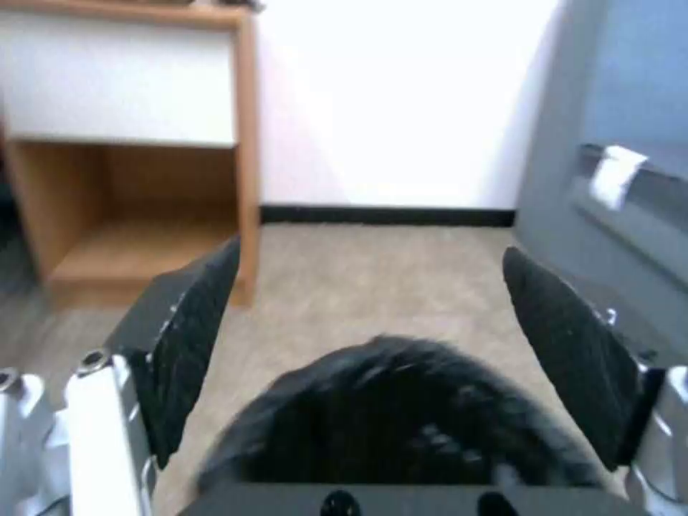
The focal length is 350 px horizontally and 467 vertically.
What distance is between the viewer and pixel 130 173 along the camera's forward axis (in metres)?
0.906

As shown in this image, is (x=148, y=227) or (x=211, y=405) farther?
(x=148, y=227)

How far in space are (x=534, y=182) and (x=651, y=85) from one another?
1.007ft

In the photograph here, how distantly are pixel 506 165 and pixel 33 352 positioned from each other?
1.217m

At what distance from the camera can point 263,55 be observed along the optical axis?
87.3 centimetres

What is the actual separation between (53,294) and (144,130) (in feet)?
1.087

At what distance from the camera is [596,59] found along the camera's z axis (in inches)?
33.24

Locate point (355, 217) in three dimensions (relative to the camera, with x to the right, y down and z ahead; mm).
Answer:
(28, -89, 1080)

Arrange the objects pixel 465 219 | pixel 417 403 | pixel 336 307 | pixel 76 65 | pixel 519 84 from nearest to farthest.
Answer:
pixel 417 403 → pixel 76 65 → pixel 336 307 → pixel 519 84 → pixel 465 219

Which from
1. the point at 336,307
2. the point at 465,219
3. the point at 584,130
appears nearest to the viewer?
the point at 336,307

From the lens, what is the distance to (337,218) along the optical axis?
107.0 cm

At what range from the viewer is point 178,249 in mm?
774

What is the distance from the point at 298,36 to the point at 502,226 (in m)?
0.786

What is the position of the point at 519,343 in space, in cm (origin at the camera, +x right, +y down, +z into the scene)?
(37.8, 14.4, 76.4)

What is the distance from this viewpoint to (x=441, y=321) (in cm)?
79.5

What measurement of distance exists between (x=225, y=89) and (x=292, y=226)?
1.549 ft

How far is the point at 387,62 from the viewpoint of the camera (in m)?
0.925

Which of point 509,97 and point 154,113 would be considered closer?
point 154,113

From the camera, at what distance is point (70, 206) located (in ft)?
2.388

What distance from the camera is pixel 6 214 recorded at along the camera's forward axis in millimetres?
923

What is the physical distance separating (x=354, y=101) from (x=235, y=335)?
560 millimetres

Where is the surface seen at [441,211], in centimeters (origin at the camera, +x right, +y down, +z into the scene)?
(30.6, -10.7, 112.2)
